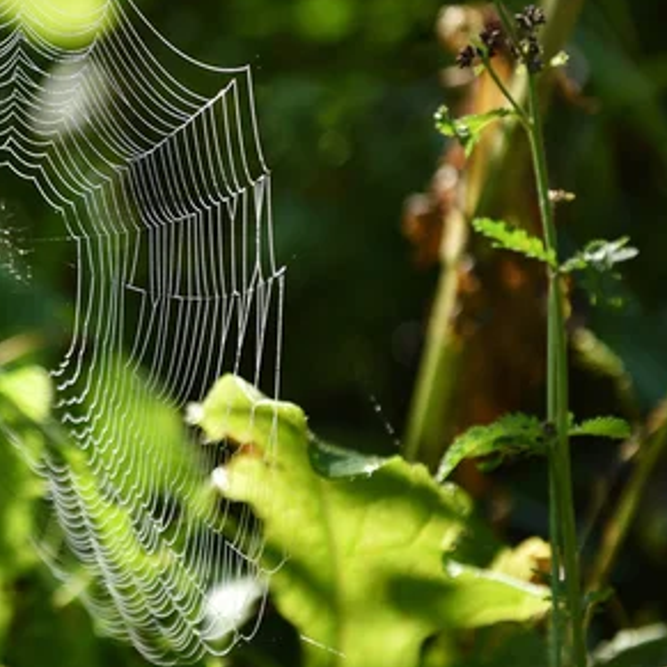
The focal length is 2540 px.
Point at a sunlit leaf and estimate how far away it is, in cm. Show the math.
Pixel: (514, 239)
Opposite edges: (471, 221), (555, 260)
Apparent span = √((555 − 471)² + (260 − 221)²) = 93 px
Physical span ≈ 3.0 cm
Distance = focal length × physical span ÷ apparent span = 2540 × 3.0 ÷ 93 = 81.9 cm
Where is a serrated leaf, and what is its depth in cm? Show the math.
Pixel: (493, 443)
Opposite edges: (441, 461), (544, 427)
Apparent span = √((544 − 441)² + (461 − 427)²) = 108 px
Physical span ≈ 3.5 cm
Distance = focal length × physical span ÷ apparent span = 2540 × 3.5 ÷ 108 = 82.3 cm
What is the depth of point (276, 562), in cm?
99.4
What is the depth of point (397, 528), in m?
0.970
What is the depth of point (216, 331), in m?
1.197
